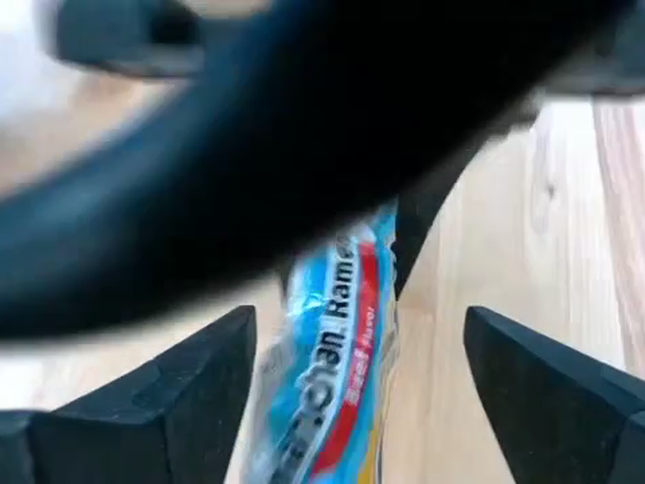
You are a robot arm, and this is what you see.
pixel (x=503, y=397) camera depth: 8.8 cm
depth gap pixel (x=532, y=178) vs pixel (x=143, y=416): 21.5 cm
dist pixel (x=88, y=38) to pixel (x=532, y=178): 24.7 cm
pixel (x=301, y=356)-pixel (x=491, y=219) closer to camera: Pixel (x=301, y=356)
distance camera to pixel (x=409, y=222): 14.7 cm
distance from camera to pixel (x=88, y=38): 13.1 cm
